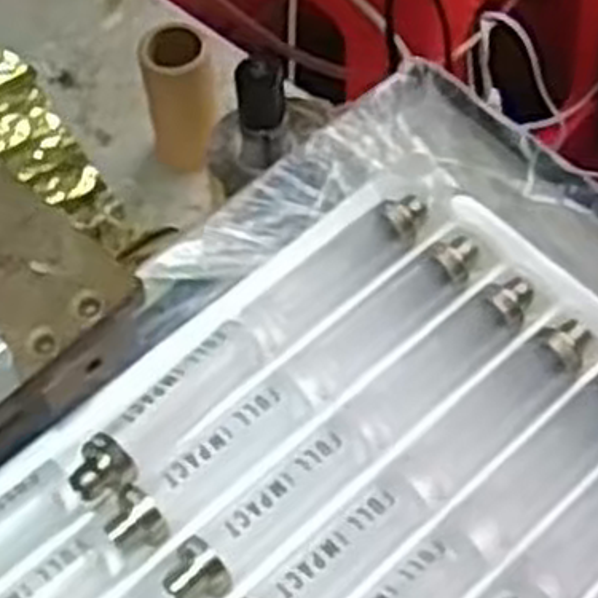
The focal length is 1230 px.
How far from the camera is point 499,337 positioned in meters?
0.462

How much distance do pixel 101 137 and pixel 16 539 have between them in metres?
0.245

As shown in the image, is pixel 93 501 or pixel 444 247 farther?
pixel 444 247

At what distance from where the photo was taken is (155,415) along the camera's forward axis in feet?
1.430

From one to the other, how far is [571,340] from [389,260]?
76mm

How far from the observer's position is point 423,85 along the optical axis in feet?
1.742

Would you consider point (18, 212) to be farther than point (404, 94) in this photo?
No

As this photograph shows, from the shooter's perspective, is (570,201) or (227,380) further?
(570,201)

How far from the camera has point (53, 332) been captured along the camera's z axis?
0.416 metres

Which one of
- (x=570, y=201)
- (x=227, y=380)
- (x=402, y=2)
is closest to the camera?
(x=227, y=380)

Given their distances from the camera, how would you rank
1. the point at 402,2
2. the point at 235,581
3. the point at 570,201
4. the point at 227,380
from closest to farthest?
the point at 235,581 → the point at 227,380 → the point at 570,201 → the point at 402,2

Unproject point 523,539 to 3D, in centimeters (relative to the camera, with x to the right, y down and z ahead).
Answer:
(7.7, 8.2, 42.5)

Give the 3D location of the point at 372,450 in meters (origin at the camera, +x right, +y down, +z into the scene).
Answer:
(0.026, 0.054, 0.442)

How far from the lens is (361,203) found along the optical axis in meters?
0.494

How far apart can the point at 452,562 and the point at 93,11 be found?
0.383m

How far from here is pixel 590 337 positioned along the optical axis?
1.501 feet

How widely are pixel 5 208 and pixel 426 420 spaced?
0.562ft

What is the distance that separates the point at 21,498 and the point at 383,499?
0.409 ft

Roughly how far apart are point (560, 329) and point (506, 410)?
0.126 ft

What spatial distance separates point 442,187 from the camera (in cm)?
49.9

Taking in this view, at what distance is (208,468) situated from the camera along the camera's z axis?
42.8cm

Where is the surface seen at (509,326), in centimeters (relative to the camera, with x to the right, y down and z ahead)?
(7.9, 1.0, 46.2)

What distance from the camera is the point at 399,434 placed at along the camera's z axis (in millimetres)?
445
